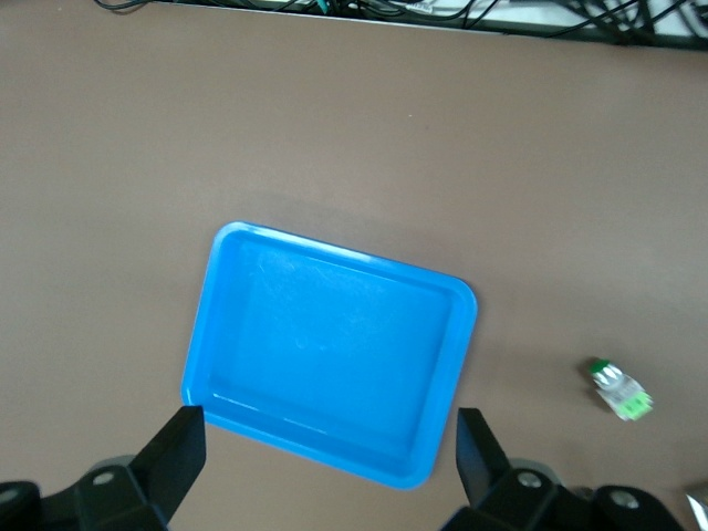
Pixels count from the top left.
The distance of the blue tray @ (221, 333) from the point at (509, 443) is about 15.3 in.
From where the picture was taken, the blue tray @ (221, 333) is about 22.4 in away.
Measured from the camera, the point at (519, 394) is 20.2 in away.
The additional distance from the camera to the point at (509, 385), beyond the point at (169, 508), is 15.3 in.
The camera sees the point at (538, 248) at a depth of 19.7 in.
